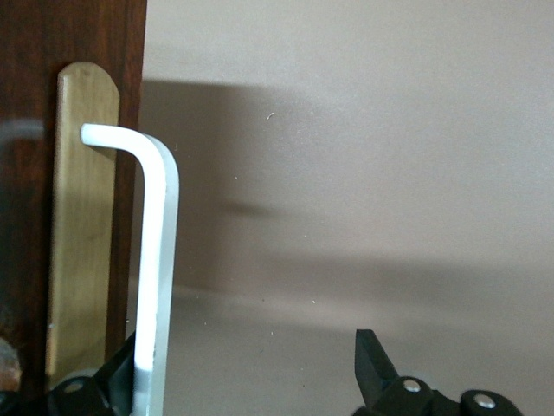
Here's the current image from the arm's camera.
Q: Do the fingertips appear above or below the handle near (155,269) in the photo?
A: below
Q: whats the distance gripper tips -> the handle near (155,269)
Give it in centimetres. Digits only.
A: 7.6
